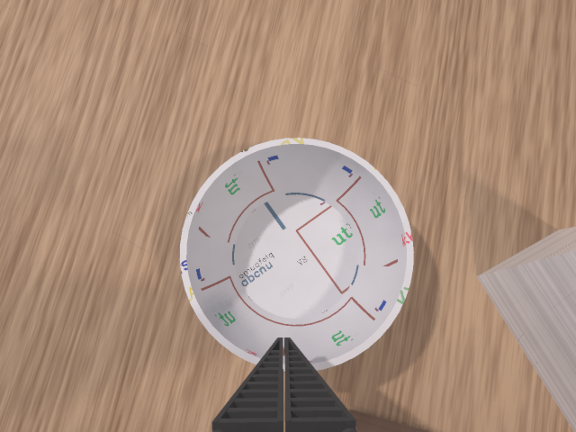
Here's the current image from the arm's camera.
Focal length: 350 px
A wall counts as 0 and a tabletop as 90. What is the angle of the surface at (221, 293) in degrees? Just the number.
23
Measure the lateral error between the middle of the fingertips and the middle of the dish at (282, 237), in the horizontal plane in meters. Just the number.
0.050
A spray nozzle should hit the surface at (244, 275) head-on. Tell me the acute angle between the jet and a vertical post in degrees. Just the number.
0
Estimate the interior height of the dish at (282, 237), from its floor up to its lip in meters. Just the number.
0.048
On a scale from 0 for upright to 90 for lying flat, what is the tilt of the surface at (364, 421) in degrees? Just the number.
0
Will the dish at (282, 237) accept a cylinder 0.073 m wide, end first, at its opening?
Yes
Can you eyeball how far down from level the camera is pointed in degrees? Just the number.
80
